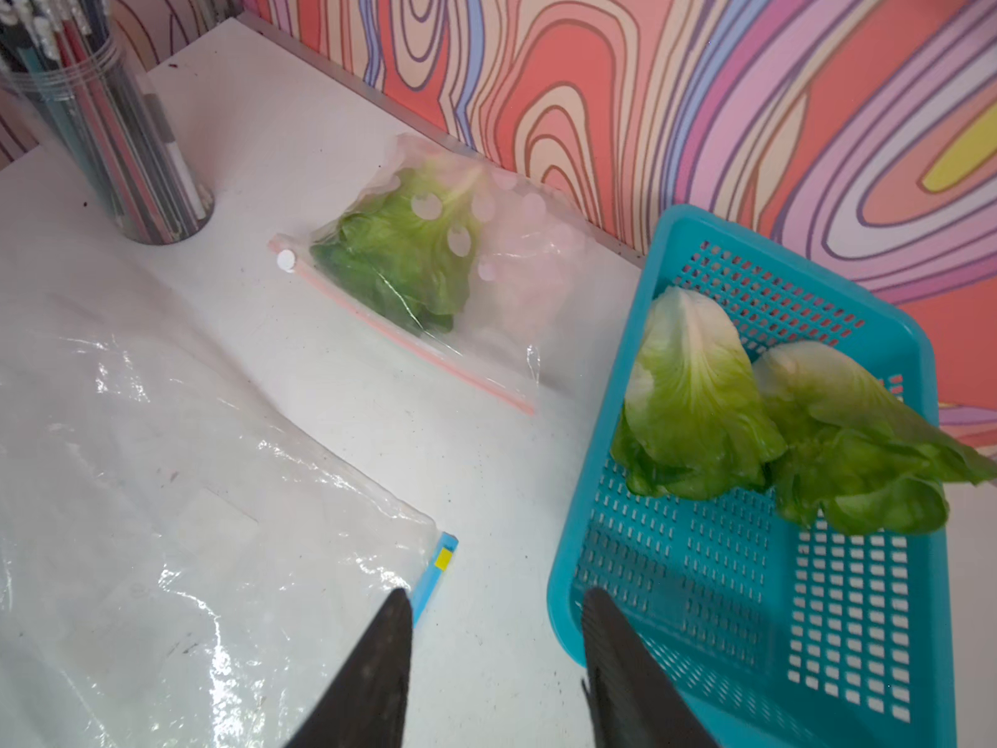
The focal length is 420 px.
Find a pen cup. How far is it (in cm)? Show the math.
Position in the image: (89, 105)
Edge pixels: (73, 160), (155, 94)
Apparent size = √((155 - 73)² + (160 - 94)²) = 105 px
Physical size ≈ 7.5 cm
Depth = focal length · physical size / apparent size = 420 · 7.5 / 105 = 30.0 cm
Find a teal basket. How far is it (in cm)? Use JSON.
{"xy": [796, 627], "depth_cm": 34.6}
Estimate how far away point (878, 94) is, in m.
0.312
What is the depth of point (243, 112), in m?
0.449
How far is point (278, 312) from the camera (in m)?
0.377
